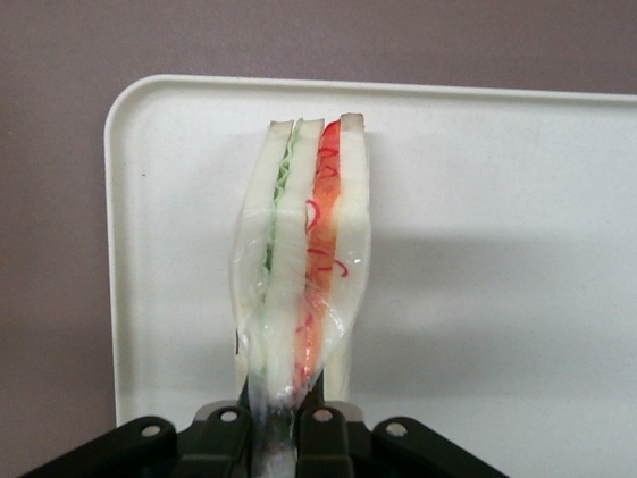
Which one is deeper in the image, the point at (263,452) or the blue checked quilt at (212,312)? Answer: I don't see the blue checked quilt anywhere in the frame.
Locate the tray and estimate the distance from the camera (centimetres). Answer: (524,245), 24.9 centimetres
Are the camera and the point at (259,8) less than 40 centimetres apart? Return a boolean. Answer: True
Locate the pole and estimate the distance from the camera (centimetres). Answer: I can't spot any pole.
